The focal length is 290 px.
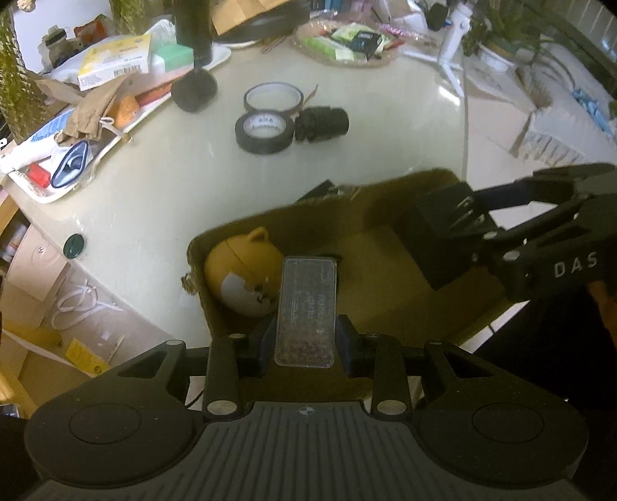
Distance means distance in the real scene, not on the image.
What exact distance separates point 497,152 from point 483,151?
0.11 metres

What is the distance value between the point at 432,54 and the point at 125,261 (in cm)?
78.7

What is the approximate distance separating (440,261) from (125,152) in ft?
1.26

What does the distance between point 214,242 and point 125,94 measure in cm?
28.5

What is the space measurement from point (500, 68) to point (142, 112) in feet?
5.85

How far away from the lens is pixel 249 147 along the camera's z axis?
0.32 m

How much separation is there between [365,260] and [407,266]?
0.04 m

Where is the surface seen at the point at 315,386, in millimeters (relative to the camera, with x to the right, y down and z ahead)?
(8, 102, 210)

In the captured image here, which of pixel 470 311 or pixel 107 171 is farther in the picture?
pixel 107 171

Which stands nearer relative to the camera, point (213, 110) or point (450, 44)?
point (213, 110)

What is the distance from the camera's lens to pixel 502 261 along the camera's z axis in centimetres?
9.3

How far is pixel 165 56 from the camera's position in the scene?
0.33 m

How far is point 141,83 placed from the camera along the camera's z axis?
12.75 inches

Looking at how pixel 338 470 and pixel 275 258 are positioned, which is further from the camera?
pixel 275 258

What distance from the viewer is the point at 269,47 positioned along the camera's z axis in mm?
472

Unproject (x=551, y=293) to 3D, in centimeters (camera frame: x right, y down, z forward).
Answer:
(9.3, 1.4, 7.8)

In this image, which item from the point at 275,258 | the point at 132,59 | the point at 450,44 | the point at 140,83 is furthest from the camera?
the point at 450,44

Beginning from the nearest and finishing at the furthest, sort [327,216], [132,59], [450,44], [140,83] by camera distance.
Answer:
[327,216] → [132,59] → [140,83] → [450,44]

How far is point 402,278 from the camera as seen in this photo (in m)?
0.26

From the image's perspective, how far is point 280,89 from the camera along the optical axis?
1.286ft

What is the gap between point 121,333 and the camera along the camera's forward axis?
2.022ft

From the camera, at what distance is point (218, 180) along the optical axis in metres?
0.30

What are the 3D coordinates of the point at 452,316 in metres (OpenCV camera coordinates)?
(0.140, 0.057, 0.245)
